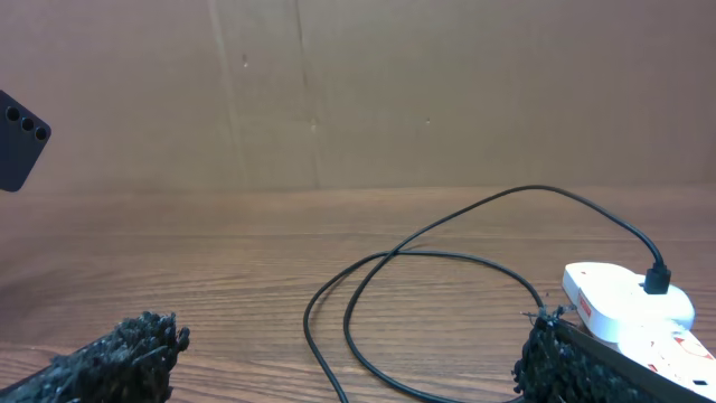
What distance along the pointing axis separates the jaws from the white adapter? 133 mm
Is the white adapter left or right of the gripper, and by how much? 208 mm to the right
